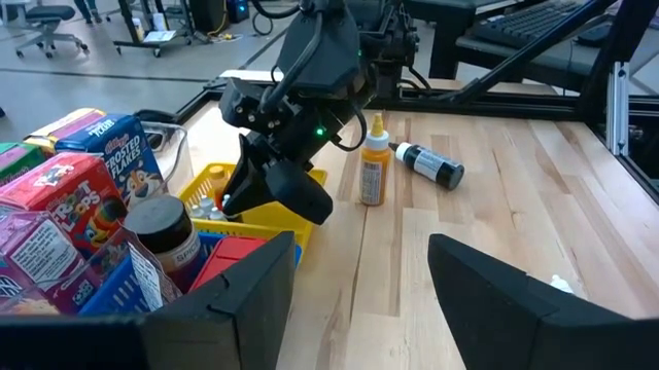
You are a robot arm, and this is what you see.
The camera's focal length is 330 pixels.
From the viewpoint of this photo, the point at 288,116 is 31 cm away.
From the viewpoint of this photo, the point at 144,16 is 377 cm away.
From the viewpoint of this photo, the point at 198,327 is 5 cm away.
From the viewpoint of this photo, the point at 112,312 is 28 cm away.
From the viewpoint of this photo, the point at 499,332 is 7 cm away.
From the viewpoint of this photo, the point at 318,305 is 32 cm away.
